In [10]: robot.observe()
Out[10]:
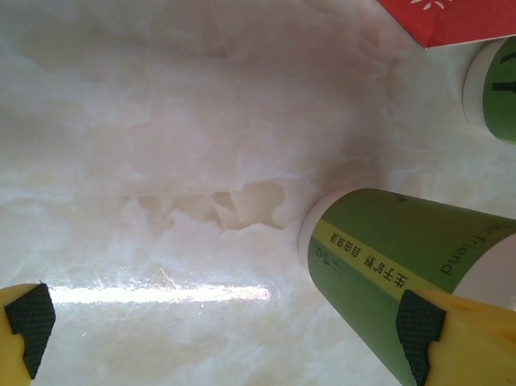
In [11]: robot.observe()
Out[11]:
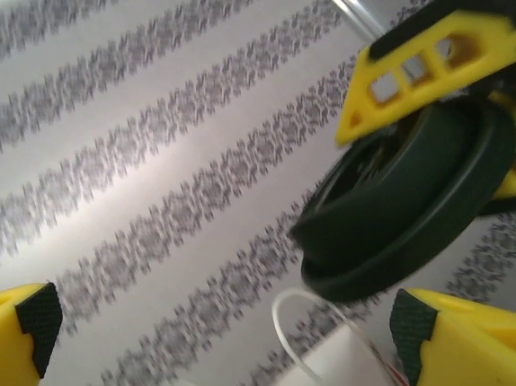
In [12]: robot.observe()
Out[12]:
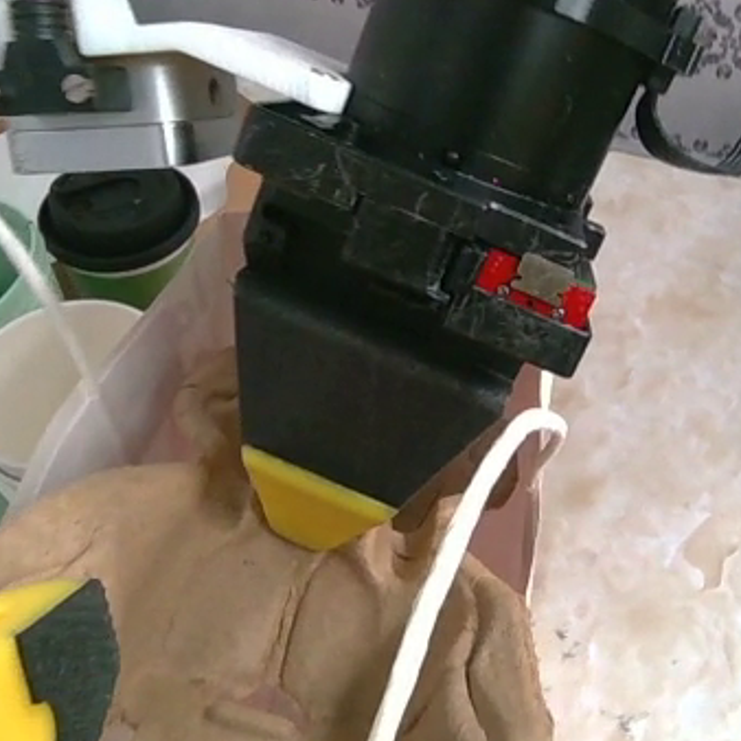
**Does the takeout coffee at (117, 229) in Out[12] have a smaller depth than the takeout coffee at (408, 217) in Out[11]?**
no

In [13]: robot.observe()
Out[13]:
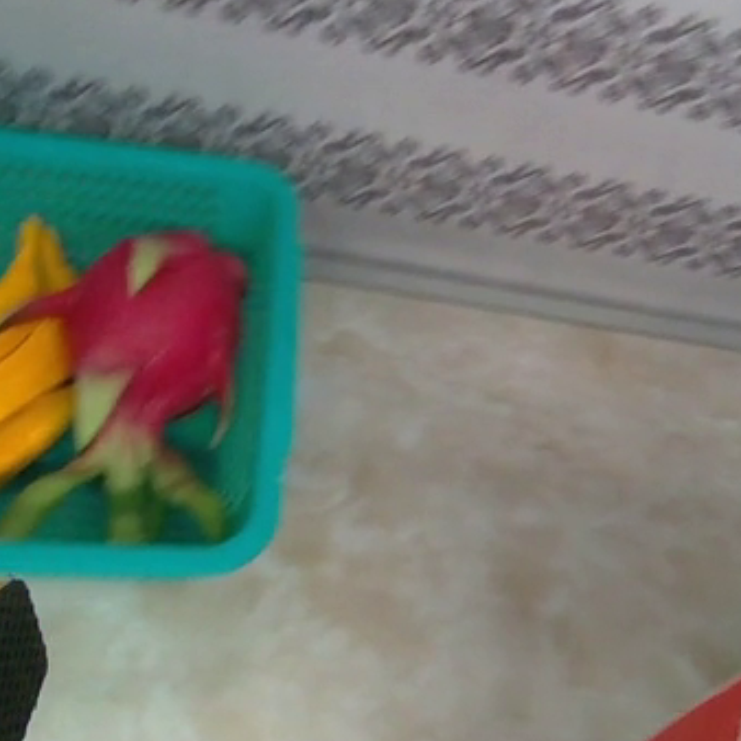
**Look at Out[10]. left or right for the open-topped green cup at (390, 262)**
right

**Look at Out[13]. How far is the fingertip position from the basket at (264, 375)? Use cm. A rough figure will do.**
37 centimeters

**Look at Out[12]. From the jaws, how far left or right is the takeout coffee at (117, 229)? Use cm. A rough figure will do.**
left by 19 centimeters

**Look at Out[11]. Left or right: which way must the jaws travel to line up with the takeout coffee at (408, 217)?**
right

